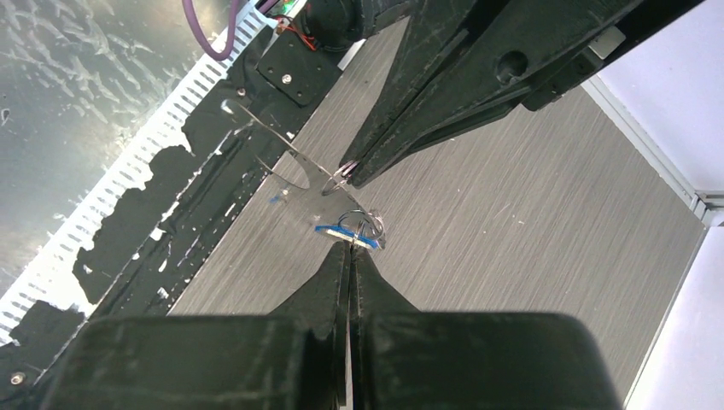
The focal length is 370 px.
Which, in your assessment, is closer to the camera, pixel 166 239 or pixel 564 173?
pixel 166 239

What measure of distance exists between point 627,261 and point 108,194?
2.507ft

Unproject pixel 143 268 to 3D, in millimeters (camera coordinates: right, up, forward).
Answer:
(-222, -61, 380)

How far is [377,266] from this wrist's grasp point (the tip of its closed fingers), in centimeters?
32.4

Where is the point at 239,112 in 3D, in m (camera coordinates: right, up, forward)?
(-0.130, 0.107, 0.407)

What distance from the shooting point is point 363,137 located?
145 mm

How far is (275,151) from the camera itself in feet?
1.39

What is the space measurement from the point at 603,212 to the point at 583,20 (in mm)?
627

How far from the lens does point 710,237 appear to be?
2.307 feet

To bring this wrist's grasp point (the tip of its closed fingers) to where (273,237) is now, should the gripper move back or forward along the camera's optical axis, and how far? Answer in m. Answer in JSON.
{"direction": "forward", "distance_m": 0.275}

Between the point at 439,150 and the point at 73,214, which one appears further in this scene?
the point at 439,150

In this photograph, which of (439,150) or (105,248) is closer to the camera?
(105,248)

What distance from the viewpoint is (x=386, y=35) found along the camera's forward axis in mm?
467

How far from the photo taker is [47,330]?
351 millimetres

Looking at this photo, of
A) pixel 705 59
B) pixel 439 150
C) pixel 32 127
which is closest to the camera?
pixel 32 127

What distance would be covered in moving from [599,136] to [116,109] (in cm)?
67.8

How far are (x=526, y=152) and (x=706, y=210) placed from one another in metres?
0.48

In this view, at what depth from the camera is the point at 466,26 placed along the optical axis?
4.34 inches

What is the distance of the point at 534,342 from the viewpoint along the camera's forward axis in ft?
0.11

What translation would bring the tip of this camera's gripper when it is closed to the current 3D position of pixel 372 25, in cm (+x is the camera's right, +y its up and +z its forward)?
(1.6, 18.4, 18.1)

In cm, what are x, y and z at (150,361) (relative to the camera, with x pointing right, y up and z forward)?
(-1.8, -1.3, 3.2)

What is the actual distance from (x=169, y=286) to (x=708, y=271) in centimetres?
89.6

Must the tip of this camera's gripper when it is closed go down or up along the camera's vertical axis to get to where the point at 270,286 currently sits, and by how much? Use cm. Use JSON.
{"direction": "down", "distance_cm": 7.0}

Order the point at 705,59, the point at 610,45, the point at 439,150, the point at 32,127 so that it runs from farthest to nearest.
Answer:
the point at 705,59
the point at 439,150
the point at 32,127
the point at 610,45

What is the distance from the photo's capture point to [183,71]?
0.39 m

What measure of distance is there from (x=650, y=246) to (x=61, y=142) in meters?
0.86

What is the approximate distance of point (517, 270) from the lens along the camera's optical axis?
1.788 feet
